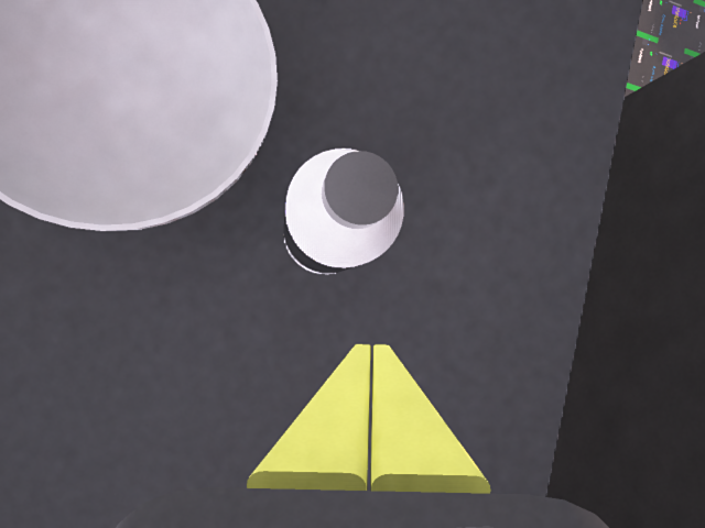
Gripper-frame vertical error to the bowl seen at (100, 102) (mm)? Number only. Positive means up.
+55
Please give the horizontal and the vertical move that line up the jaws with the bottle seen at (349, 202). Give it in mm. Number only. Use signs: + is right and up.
[-10, +23]
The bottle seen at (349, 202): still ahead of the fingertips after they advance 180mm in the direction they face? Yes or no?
no
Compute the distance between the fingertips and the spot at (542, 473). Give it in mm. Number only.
301
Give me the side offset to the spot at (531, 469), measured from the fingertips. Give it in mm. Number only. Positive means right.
+113
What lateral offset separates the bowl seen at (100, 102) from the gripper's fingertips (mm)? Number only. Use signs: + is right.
-176
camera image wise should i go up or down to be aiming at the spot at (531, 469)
down
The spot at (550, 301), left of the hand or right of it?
right
